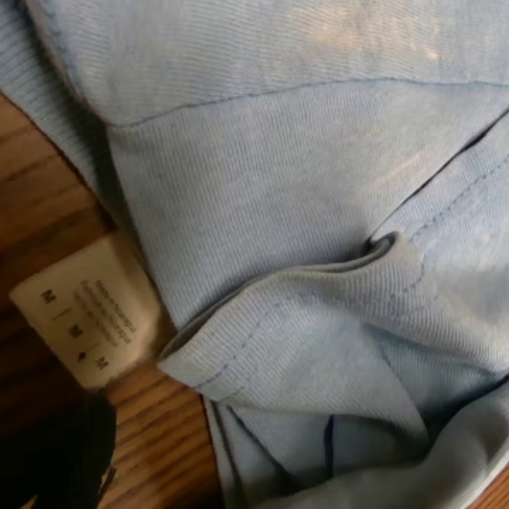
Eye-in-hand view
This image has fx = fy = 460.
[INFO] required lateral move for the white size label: Left.
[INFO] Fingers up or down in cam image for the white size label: Up.
